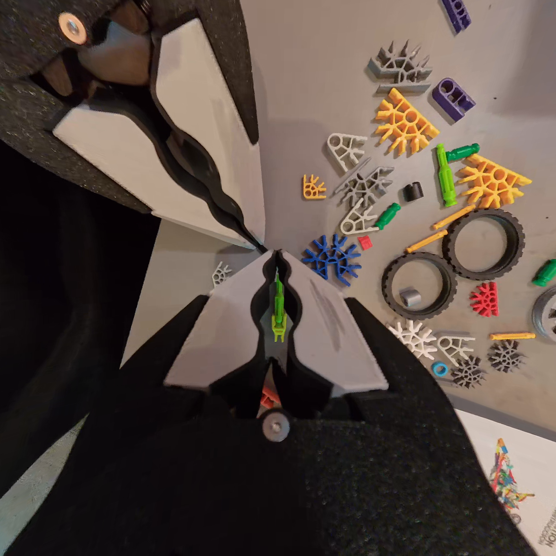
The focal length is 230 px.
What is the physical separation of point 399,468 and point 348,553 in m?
0.02

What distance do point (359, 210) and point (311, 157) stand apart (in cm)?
4.6

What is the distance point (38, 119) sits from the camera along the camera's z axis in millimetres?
78

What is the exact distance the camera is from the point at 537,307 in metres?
0.15

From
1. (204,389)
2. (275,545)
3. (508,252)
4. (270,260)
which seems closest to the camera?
(275,545)

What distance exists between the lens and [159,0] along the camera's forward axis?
67mm

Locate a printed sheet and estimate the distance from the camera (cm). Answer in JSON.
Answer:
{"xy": [511, 481], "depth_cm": 16.4}

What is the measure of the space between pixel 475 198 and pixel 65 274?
26.8cm

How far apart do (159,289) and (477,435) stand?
0.24m

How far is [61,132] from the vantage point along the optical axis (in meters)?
0.08

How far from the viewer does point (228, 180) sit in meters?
0.11

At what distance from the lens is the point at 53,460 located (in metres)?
1.13

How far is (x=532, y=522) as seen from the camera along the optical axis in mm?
168

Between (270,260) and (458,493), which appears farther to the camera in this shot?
(270,260)

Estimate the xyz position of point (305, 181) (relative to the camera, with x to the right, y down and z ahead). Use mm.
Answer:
(18, -63, 151)

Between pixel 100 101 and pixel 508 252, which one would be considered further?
pixel 508 252

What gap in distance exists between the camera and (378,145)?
0.476 ft

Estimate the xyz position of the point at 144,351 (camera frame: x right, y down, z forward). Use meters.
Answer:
(-0.042, 0.023, 0.073)
